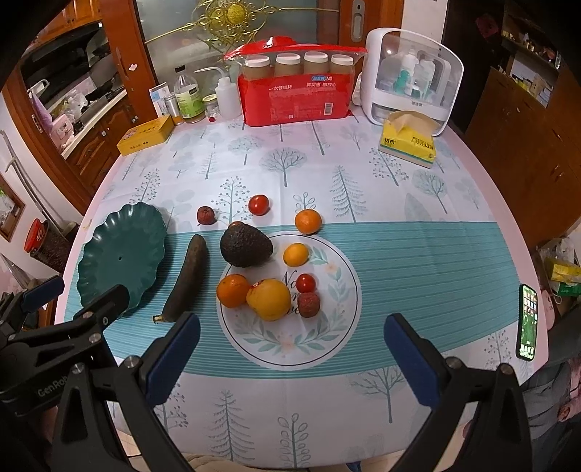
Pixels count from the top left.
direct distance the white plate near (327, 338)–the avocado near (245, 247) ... 0.156 m.
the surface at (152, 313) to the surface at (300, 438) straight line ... 0.274 m.
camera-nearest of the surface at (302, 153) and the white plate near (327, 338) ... The white plate near (327, 338).
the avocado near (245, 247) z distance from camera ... 0.280 m.
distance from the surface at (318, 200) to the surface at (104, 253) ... 0.431 m.
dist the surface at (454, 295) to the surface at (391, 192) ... 0.219 m.
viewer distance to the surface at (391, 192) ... 0.381 m.
